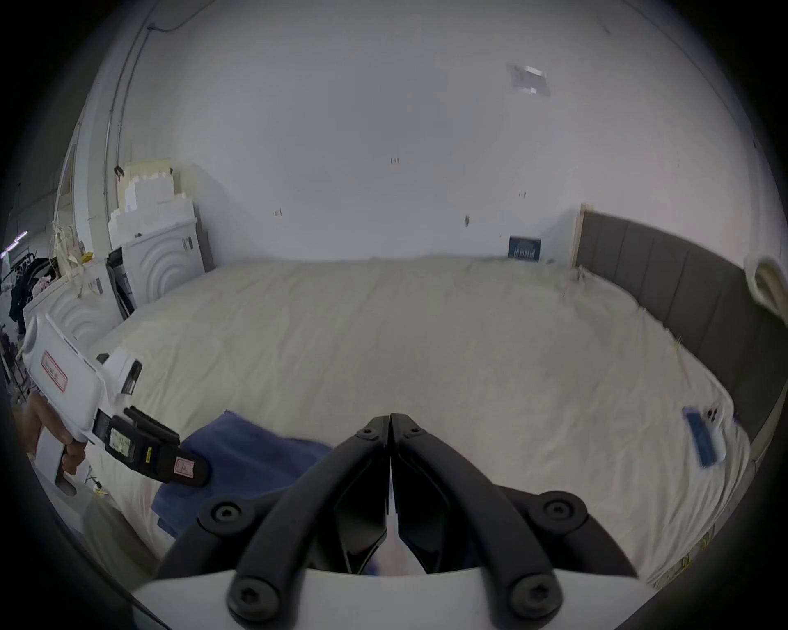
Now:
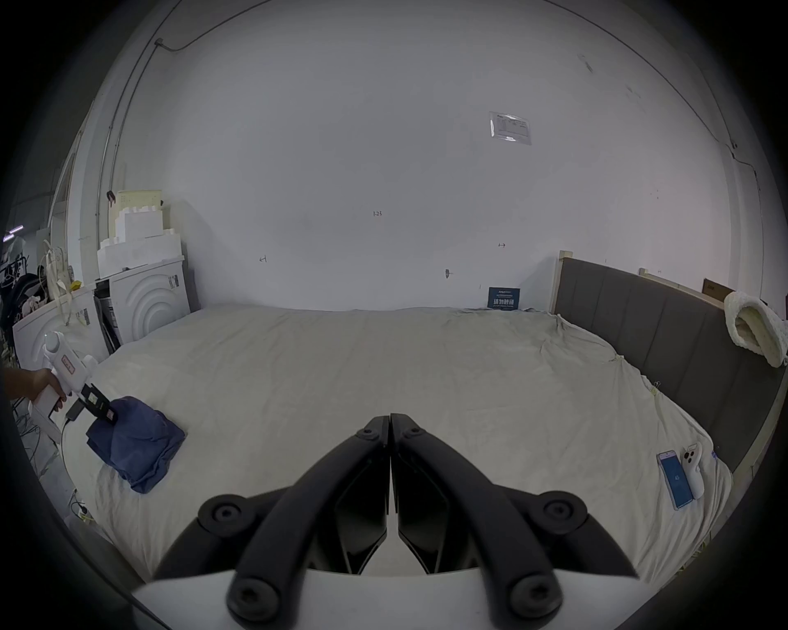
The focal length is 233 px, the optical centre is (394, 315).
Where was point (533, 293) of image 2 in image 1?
[555, 244]
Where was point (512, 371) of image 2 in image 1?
[537, 311]
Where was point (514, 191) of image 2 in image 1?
[533, 142]
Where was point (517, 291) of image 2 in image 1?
[538, 241]
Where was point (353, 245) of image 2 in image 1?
[370, 193]
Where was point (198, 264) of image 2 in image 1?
[212, 225]
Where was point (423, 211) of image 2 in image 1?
[441, 158]
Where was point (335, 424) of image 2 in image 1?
[355, 354]
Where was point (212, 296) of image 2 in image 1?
[227, 254]
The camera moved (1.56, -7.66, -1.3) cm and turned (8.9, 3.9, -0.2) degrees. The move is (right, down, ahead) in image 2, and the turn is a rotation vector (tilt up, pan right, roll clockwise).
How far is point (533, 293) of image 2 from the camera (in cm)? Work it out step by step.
In image 1: (555, 244)
Lens distortion: too large to triangulate
Depth ≈ 111.0 cm
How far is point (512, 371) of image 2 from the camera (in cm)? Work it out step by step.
In image 1: (537, 311)
Lens distortion: too large to triangulate
Depth ≈ 57.7 cm
